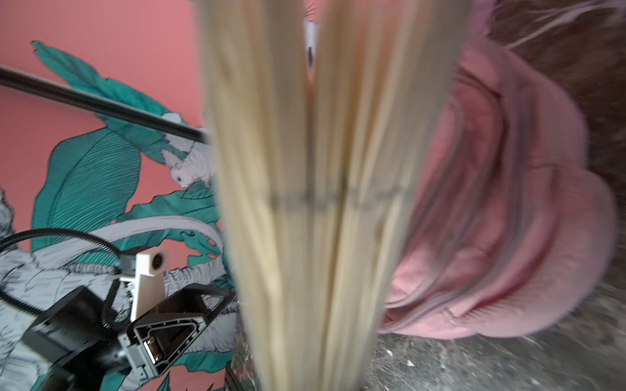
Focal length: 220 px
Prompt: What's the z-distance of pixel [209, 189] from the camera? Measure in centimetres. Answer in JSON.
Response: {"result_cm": 79.7}

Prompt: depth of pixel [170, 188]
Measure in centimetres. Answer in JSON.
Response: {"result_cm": 72.8}

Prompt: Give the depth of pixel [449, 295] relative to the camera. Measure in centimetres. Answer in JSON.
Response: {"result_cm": 18.5}

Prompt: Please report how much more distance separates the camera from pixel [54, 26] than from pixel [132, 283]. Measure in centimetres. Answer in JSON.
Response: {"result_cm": 14.7}

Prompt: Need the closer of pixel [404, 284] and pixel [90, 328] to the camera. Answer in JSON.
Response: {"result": "pixel [404, 284]"}

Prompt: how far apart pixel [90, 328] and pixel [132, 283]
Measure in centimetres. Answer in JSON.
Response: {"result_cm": 7.0}

